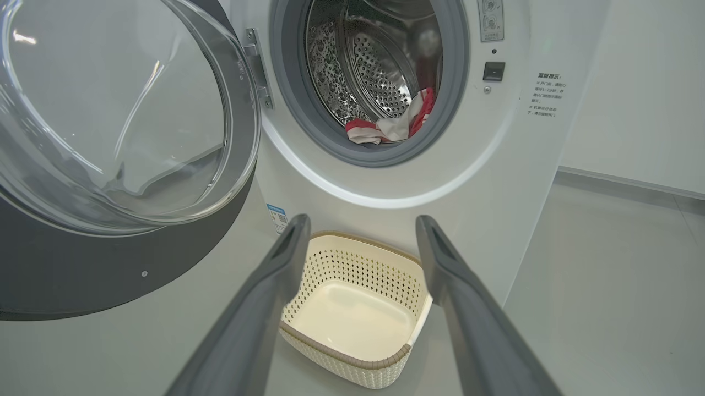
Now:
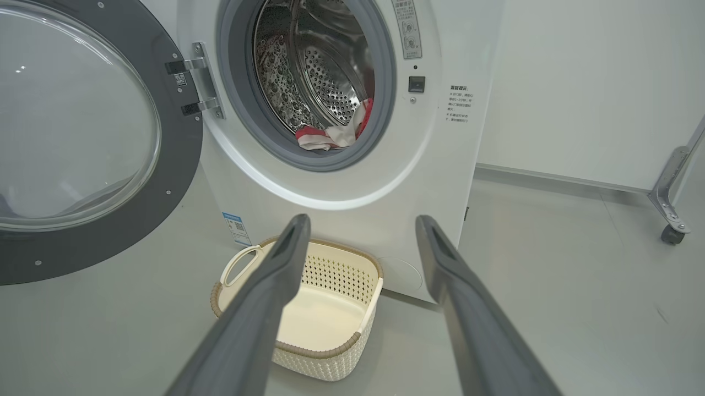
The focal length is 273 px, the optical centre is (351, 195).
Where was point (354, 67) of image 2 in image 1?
[407, 55]
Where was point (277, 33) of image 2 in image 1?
[328, 20]
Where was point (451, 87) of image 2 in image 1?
[540, 74]
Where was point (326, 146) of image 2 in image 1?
[376, 140]
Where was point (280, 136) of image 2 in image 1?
[328, 128]
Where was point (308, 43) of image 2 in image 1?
[358, 30]
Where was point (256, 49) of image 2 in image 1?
[307, 36]
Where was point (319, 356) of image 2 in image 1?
[366, 366]
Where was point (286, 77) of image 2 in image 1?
[334, 66]
